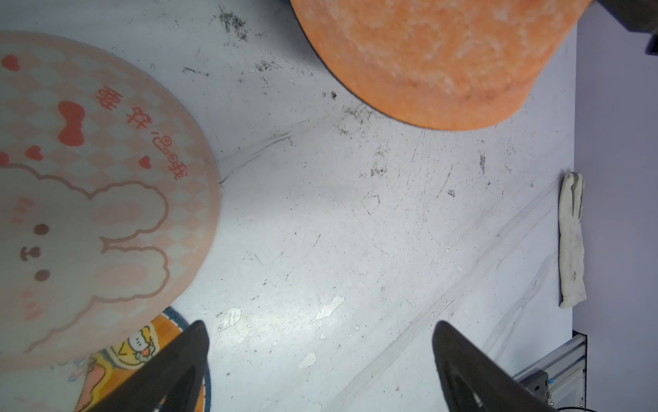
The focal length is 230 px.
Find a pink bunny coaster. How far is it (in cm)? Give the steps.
Position in the image: (88, 214)
Endpoints: (110, 54), (110, 345)
Apparent size = 345 - 54 = 291 px
True size ~ 17.6 cm
Distance = focal length * true size / apparent size = 230 * 17.6 / 291 = 13.9 cm
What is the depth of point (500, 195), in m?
0.363
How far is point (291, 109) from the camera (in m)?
0.206
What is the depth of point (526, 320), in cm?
40.1
